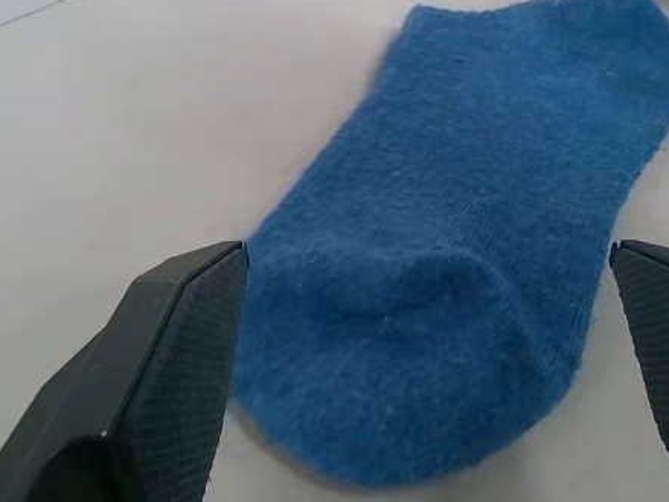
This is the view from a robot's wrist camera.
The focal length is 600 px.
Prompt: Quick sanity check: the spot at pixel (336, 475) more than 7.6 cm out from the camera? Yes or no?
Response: yes

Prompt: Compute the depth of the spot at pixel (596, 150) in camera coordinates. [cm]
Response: 16.5 cm.

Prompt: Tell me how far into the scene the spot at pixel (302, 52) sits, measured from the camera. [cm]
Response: The spot at pixel (302, 52) sits about 20.0 cm away.

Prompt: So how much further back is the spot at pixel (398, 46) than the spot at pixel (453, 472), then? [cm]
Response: Roughly 8.4 cm farther from the camera.

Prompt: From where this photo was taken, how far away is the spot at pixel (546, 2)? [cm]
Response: Approximately 21.0 cm.

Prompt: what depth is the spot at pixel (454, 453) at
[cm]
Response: 11.6 cm.

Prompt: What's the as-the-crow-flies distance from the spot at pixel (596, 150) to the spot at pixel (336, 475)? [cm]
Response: Best guess: 11.4 cm.

